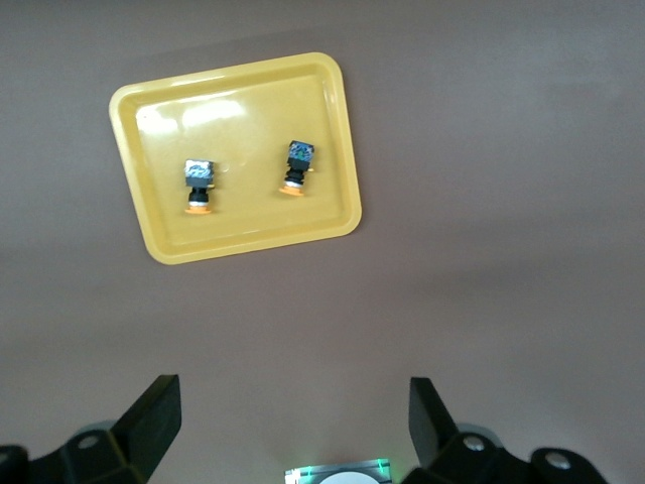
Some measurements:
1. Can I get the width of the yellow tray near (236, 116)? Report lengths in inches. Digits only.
13.2
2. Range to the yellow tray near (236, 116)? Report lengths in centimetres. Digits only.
58.3
